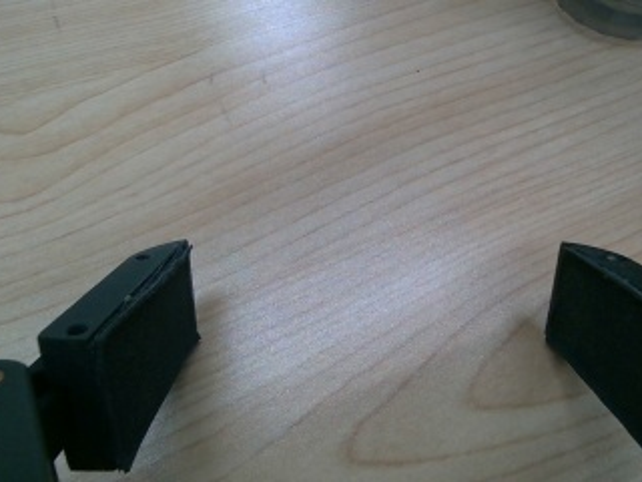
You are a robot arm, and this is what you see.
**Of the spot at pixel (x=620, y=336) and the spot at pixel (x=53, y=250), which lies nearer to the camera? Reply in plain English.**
Pretty sure it's the spot at pixel (x=620, y=336).

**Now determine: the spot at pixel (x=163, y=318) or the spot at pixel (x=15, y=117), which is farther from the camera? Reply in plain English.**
Farther: the spot at pixel (x=15, y=117)

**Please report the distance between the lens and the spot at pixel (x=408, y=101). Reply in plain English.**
0.133 m from the camera.

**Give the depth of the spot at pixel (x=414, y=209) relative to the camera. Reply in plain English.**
0.115 m or so.

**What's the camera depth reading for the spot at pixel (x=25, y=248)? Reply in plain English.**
The spot at pixel (x=25, y=248) sits about 0.112 m away.

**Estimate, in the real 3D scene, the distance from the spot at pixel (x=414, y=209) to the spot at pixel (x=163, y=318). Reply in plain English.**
About 0.068 m.

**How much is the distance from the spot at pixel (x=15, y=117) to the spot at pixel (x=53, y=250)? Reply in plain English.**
0.052 m or so.

